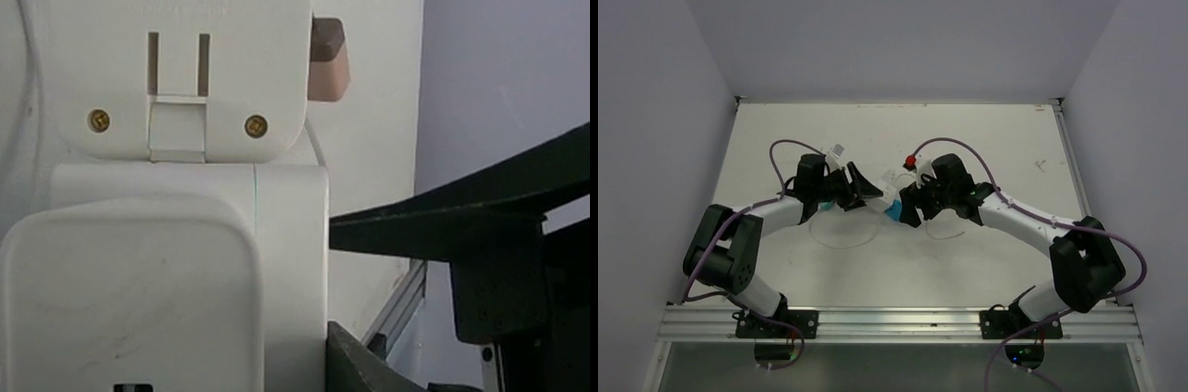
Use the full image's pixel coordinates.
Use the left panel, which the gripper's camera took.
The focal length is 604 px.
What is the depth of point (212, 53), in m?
0.139
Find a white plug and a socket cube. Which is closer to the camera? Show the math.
White plug: at (178, 44), depth ≈ 13.9 cm
Socket cube: at (161, 317), depth ≈ 8.4 cm
Comparison: 8.4 < 13.9
Closer to the camera: socket cube
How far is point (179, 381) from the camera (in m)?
0.084
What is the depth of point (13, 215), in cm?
21.4
